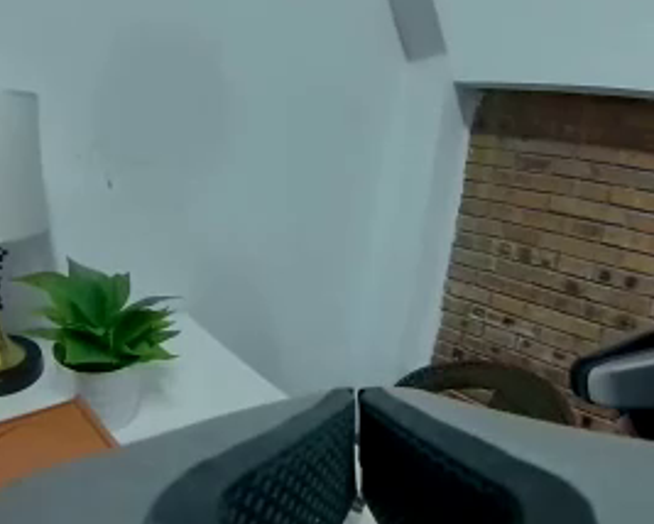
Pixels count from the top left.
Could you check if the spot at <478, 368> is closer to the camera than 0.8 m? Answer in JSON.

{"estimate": false}

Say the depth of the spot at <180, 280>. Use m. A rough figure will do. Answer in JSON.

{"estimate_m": 0.74}

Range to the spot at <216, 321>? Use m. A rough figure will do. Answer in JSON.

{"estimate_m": 0.83}

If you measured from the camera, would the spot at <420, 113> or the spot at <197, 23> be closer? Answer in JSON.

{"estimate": "spot at <197, 23>"}

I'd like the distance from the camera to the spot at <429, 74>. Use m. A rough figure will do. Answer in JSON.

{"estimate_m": 1.05}

